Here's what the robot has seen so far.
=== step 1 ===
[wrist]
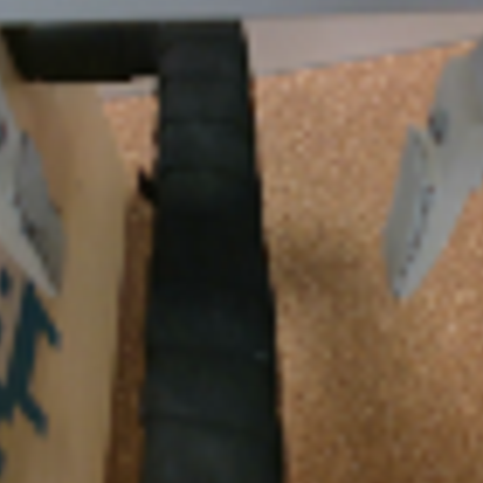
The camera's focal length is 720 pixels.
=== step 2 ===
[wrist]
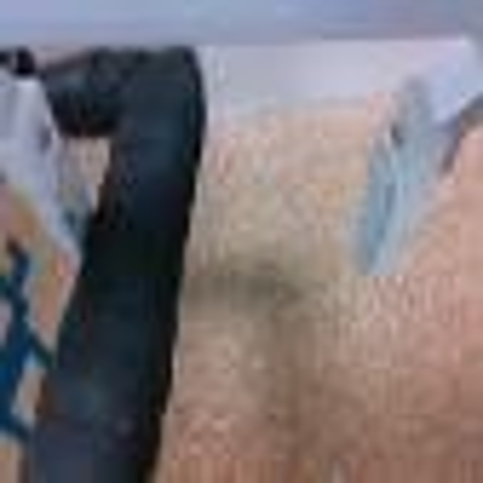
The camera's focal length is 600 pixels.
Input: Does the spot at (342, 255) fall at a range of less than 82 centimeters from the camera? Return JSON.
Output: {"answer": true}
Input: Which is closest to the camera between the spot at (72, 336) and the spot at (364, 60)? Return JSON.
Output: {"answer": "spot at (72, 336)"}
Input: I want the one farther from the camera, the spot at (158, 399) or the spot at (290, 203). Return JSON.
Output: {"answer": "spot at (290, 203)"}
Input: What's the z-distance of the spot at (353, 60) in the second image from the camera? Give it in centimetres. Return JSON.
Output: {"answer_cm": 40.4}
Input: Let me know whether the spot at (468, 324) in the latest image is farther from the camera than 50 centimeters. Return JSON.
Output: {"answer": false}
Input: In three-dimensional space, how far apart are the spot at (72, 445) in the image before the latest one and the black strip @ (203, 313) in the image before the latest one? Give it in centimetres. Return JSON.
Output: {"answer_cm": 12.4}
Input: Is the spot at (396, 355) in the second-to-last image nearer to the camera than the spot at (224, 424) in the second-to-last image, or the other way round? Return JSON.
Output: {"answer": "spot at (224, 424) in the second-to-last image"}
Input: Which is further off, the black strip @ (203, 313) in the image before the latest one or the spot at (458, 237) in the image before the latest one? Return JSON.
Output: {"answer": "spot at (458, 237) in the image before the latest one"}
